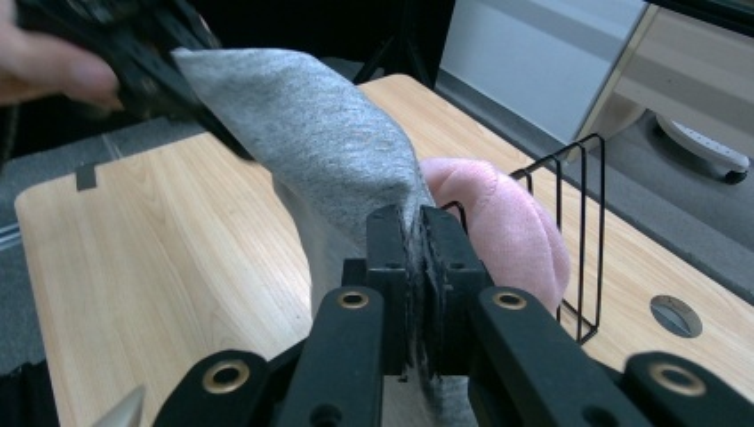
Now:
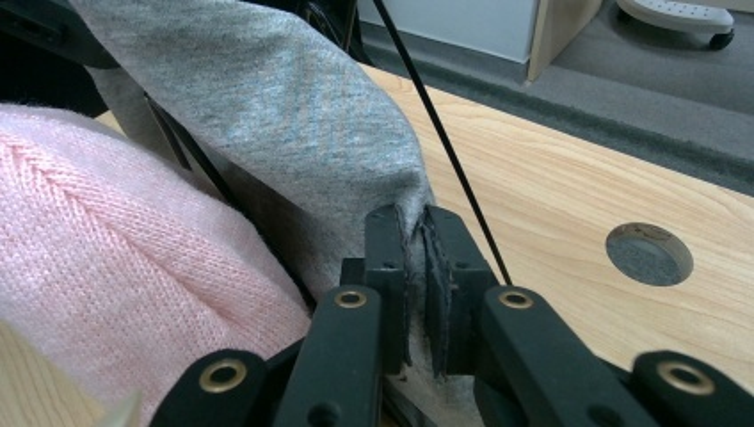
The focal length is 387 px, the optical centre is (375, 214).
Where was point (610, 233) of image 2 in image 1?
[653, 299]
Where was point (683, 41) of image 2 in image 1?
[703, 168]
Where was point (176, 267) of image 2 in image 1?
[551, 249]
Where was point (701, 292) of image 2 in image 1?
[704, 346]
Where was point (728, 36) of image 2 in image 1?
[741, 175]
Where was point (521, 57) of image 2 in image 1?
[567, 140]
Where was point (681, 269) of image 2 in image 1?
[694, 332]
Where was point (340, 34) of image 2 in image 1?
[419, 74]
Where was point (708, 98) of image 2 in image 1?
[713, 222]
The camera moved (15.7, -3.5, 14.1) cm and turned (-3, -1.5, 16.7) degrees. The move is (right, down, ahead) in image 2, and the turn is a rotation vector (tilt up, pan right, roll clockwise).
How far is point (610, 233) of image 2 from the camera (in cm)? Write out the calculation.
Same point in image 1: (653, 299)
Lens distortion: small
Without the rotation = (653, 299) rotated by (3, 1.5, -16.7) degrees = (677, 194)
Parallax in x = 677 - 610 = 67 px
Pixels from centre = 677 - 375 = 302 px
Depth = (focal length · move right - pixels from centre · move ahead) / parallax = (387 · 15.7 - 302 · 14.1) / 67 = (6075.9 - 4258.2) / 67 = 1817.7 / 67 = 27.1 cm
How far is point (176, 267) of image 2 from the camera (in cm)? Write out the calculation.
Same point in image 1: (551, 249)
Lens distortion: small
Without the rotation = (551, 249) rotated by (3, 1.5, -16.7) degrees = (563, 175)
Parallax in x = 563 - 176 = 387 px
Pixels from centre = 563 - 375 = 188 px
Depth = (focal length · move right - pixels from centre · move ahead) / parallax = (387 · 15.7 - 188 · 14.1) / 387 = (6075.9 - 2650.8) / 387 = 3425.1 / 387 = 8.9 cm
